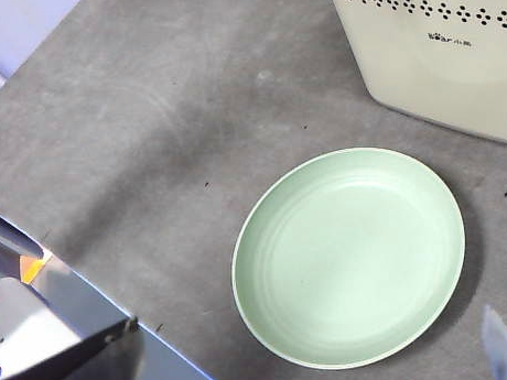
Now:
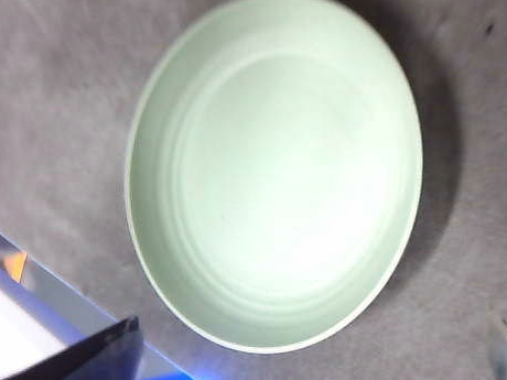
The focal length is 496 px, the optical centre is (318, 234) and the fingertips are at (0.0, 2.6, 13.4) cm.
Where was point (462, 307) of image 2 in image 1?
[476, 356]
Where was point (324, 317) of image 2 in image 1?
[371, 351]
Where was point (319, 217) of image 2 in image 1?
[378, 287]
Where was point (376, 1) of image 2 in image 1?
[436, 168]
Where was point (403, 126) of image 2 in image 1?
[451, 234]
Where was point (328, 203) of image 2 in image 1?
[388, 278]
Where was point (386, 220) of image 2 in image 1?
[431, 290]
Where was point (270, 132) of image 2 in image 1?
[351, 230]
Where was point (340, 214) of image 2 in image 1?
[395, 286]
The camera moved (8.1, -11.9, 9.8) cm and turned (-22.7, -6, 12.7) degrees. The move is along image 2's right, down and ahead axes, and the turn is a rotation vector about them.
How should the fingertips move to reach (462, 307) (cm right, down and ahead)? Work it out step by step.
Match in image 1: (476, 356)
Lens distortion: small
Corrected for the turn = (476, 356) rotated by (22.7, 6, -12.7) degrees = (537, 113)
Shift in y = 113 − 307 = -194 px
Pixels from centre = 113 − 234 = -121 px
Depth = (focal length × move down − pixels from centre × move ahead) ÷ shift = (496 × (-11.9) − (-121) × 9.8) ÷ (-194) = (-5902.4 − (-1185.8)) ÷ (-194) = -4716.6 ÷ (-194) = 24.3 cm
Right of the camera = (x − centre x) × depth ÷ focal length = (462 − 318) × 24.3 ÷ 496 = 7.1 cm
Down from the camera = (y − centre y) × depth ÷ focal length = (307 − 234) × 24.3 ÷ 496 = 3.6 cm
Offset = (right, down, depth) − fingertips = (7.1, 3.6, 24.3) − (0.0, 2.6, 13.4) = (7.1, 1.0, 10.9) cm
Would the fingertips close on that exact spot? no
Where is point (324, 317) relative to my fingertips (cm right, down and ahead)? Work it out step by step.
Match in image 1: (371, 351)
Lens distortion: small
Corrected for the turn = (371, 351) rotated by (22.7, 6, -12.7) degrees = (427, 133)
Shift in y = 133 − 317 = -184 px
Pixels from centre = 133 − 234 = -101 px
Depth = (focal length × move down − pixels from centre × move ahead) ÷ shift = (496 × (-11.9) − (-101) × 9.8) ÷ (-184) = (-5902.4 − (-989.8)) ÷ (-184) = -4912.6 ÷ (-184) = 26.7 cm
Right of the camera = (x − centre x) × depth ÷ focal length = (324 − 318) × 26.7 ÷ 496 = 0.3 cm
Down from the camera = (y − centre y) × depth ÷ focal length = (317 − 234) × 26.7 ÷ 496 = 4.5 cm
Offset = (right, down, depth) − fingertips = (0.3, 4.5, 26.7) − (0.0, 2.6, 13.4) = (0.3, 1.9, 13.3) cm
Would the fingertips close on that exact spot? no
